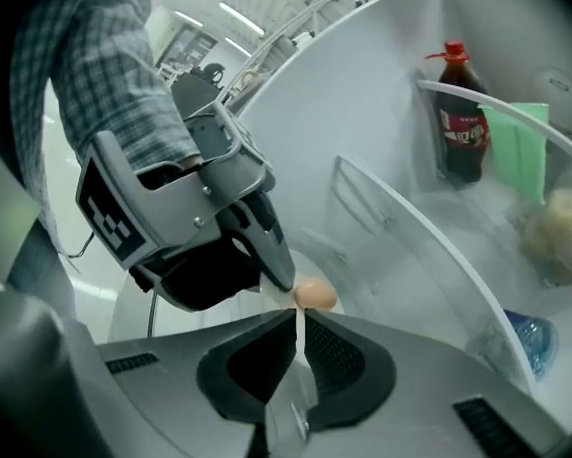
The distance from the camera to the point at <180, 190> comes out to 7.1 cm.
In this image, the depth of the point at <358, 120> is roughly 20.1 cm.
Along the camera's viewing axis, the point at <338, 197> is 29.5 cm out.
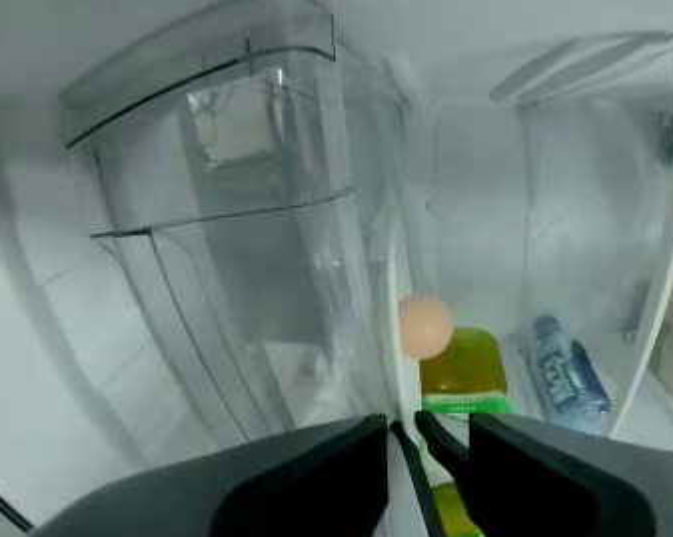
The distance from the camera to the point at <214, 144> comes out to 10.7 cm.
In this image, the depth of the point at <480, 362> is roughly 32.5 cm.
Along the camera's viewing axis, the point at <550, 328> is 37.8 cm out.
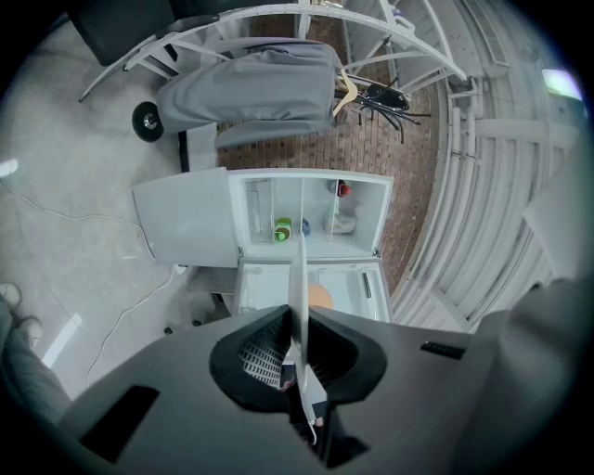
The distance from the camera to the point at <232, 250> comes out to 68.5 cm.
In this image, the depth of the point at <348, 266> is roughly 70.0 cm.
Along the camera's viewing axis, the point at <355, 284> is 66.1 cm out.
